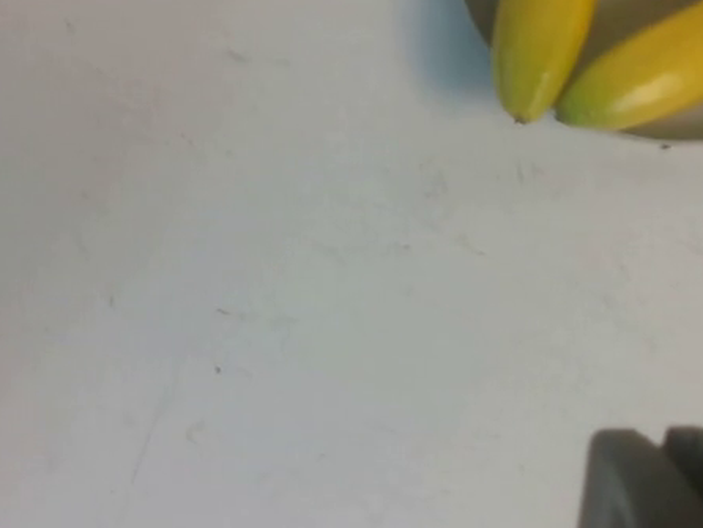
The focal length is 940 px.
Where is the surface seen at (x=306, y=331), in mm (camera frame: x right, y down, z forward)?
(-17, 26, 368)

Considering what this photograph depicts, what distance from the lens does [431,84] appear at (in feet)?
1.260

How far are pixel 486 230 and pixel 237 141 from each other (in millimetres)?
104

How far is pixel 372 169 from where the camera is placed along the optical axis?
37.8 centimetres

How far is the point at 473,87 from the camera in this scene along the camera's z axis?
0.385m

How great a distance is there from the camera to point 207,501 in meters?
0.358

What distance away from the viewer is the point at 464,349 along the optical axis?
0.368m

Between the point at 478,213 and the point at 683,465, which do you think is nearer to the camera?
the point at 683,465

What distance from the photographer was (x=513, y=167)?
38.0cm

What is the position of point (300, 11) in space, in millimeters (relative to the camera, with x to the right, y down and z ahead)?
(-21, -101, 388)

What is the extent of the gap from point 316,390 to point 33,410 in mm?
110

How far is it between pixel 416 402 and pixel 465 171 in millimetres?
93

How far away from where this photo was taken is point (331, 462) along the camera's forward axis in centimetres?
36.1

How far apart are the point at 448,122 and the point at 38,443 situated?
0.670 feet

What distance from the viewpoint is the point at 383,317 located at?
1.211 feet

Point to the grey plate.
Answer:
(692, 125)

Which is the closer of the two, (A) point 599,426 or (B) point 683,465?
(B) point 683,465
